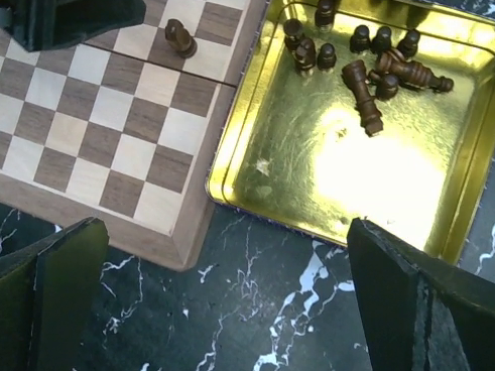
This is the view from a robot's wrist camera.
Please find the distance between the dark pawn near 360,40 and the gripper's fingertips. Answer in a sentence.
The distance separating the dark pawn near 360,40 from the fingertips is 22.2cm.

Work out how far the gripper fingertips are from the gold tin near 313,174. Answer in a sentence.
The gold tin near 313,174 is located 19.4cm from the end effector's fingertips.

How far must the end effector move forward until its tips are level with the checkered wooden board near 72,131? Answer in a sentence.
The remaining forward travel before the fingers are even with the checkered wooden board near 72,131 is 17.1cm.

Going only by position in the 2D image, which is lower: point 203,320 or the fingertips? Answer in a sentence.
In the 2D image, point 203,320 appears lower than the fingertips.

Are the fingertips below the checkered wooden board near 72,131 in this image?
Yes.

